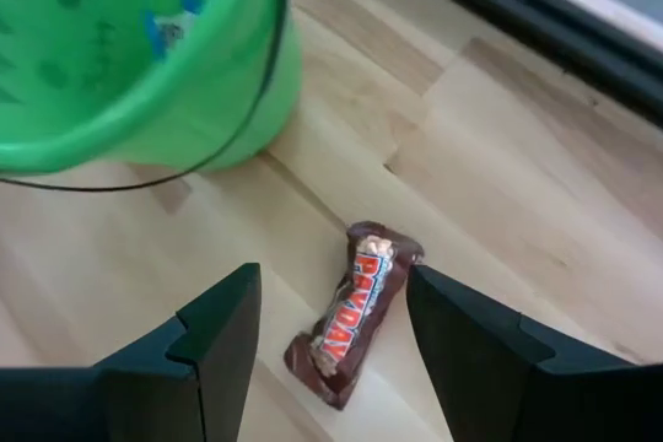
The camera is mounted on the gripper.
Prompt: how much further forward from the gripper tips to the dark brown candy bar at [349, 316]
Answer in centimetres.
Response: Roughly 7.4 cm ahead of the tips.

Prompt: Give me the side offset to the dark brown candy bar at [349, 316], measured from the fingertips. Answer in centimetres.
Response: 1.0 cm right, more or less.

